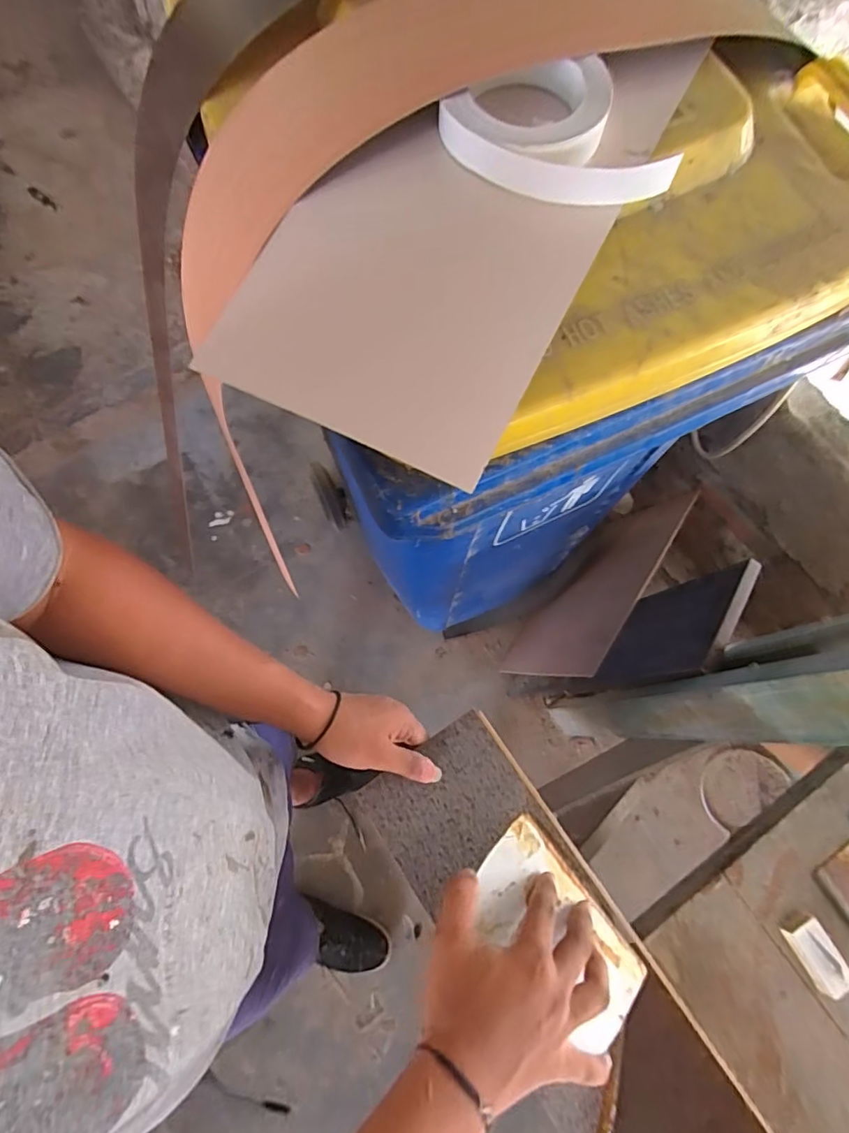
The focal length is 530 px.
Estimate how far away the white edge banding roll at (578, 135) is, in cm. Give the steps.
Opposite edges: (449, 155), (681, 155)
Real span: about 16.9 cm
Apparent span = 681 - 449 = 232 px
Depth = focal length * real span / apparent span = 530 * 16.9 / 232 = 38.6 cm
